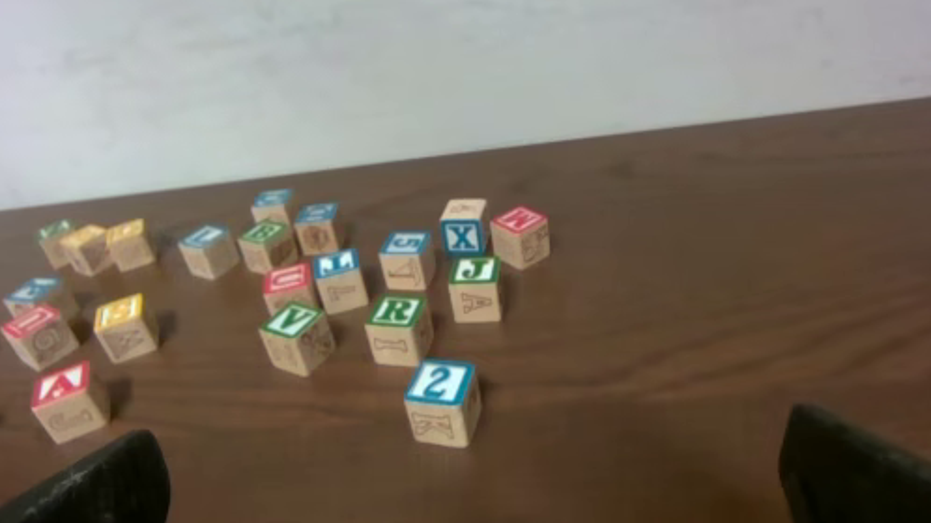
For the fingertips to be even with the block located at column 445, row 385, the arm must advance 17 cm.
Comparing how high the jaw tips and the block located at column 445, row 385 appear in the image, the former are lower.
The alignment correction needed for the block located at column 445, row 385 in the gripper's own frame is 1 cm to the left and 11 cm down.
